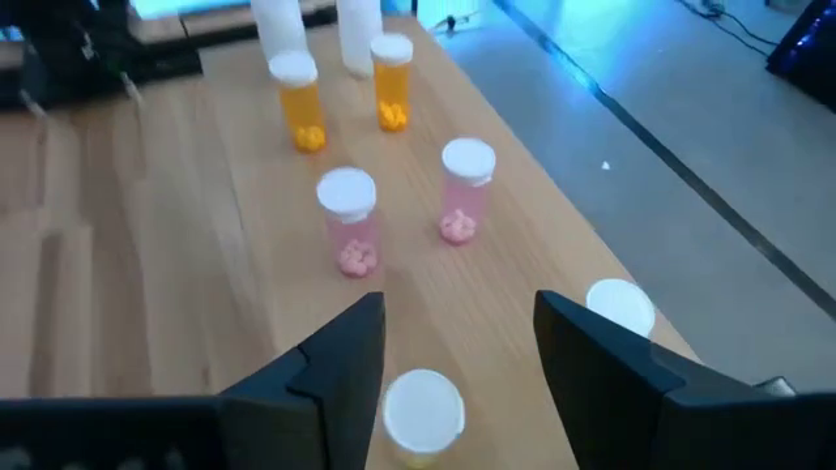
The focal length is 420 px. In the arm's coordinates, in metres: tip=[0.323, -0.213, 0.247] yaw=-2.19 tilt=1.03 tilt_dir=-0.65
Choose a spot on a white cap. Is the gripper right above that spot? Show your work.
White cap: at (619, 302)
Going straight down, the gripper lands at: (438, 422)
Gap right in the picture ≈ 0.067 m
Gap up in the picture ≈ 0.029 m
Picture right, in the arm's axes = (cos(yaw), sin(yaw)) = (cos(-2.19), sin(-2.19)) = (-0.580, -0.814)
Picture up, in the arm's axes = (-sin(yaw), cos(yaw)) = (0.814, -0.580)
Move = gap right × picture right + gap up × picture up = 0.067 × (-0.580, -0.814) + 0.029 × (0.814, -0.580) = (-0.015, -0.071) m
New position = tip + move = (0.323, -0.213) + (-0.015, -0.071) = (0.308, -0.284) m
Length of the move = √((-0.015)² + (-0.071)²) = 0.073 m
Lined up (within 0.02 m)? 0.073 ≥ 0.02, so no
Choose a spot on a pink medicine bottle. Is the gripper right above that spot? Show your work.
Pink medicine bottle: at (346, 193)
Going straight down, the gripper lands at: (438, 422)
Gap right in the picture ≈ -0.045 m
Gap up in the picture ≈ 0.079 m
Picture right, in the arm's axes = (cos(yaw), sin(yaw)) = (cos(-2.19), sin(-2.19)) = (-0.580, -0.814)
Picture up, in the arm's axes = (-sin(yaw), cos(yaw)) = (0.814, -0.580)
Move = gap right × picture right + gap up × picture up = -0.045 × (-0.580, -0.814) + 0.079 × (0.814, -0.580) = (0.090, -0.009) m
New position = tip + move = (0.323, -0.213) + (0.090, -0.009) = (0.413, -0.222) m
Length of the move = √(0.090² + (-0.009)²) = 0.090 m
Lined up (within 0.02 m)? 0.090 ≥ 0.02, so no
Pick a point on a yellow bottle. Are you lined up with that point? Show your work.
Yellow bottle: at (291, 64)
Going straight down, the gripper lands at: (438, 422)
Gap right in the picture ≈ -0.089 m
Gap up in the picture ≈ 0.178 m
Picture right, in the arm's axes = (cos(yaw), sin(yaw)) = (cos(-2.19), sin(-2.19)) = (-0.580, -0.814)
Picture up, in the arm's axes = (-sin(yaw), cos(yaw)) = (0.814, -0.580)
Move = gap right × picture right + gap up × picture up = -0.089 × (-0.580, -0.814) + 0.178 × (0.814, -0.580) = (0.197, -0.031) m
New position = tip + move = (0.323, -0.213) + (0.197, -0.031) = (0.520, -0.244) m
Length of the move = √(0.197² + (-0.031)²) = 0.199 m
Lined up (within 0.02 m)? 0.199 ≥ 0.02, so no
